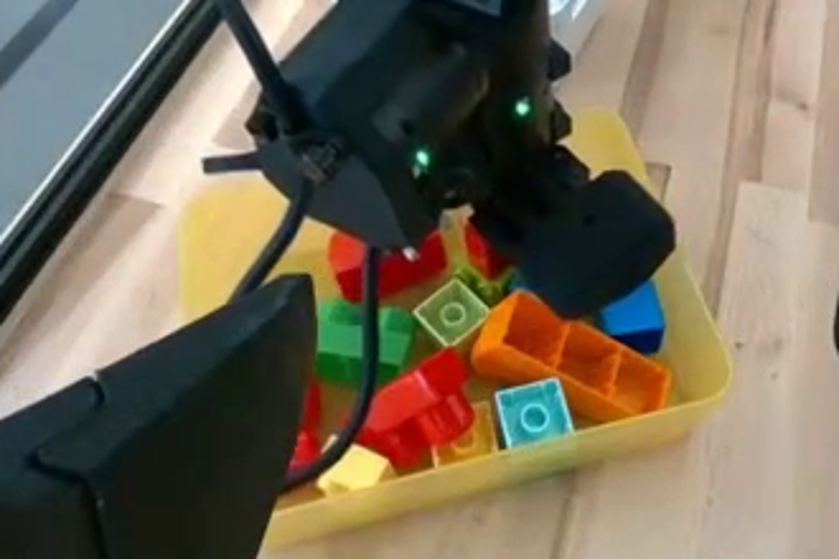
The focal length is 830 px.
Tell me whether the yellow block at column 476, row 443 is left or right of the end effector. left
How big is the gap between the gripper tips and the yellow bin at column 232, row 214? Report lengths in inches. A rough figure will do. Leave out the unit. 16
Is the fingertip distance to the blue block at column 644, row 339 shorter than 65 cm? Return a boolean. true
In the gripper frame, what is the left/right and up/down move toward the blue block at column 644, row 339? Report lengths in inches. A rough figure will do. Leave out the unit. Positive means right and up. 2, -7
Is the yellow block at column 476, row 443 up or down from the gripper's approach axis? down
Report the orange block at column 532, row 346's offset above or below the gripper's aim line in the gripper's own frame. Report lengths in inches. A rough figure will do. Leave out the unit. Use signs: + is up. -7
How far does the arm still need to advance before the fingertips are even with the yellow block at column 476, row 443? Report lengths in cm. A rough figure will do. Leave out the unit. 23
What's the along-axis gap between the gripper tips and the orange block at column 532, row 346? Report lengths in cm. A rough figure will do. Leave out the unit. 26
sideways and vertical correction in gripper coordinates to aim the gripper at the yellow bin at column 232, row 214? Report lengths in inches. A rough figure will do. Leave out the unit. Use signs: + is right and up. -7, -5
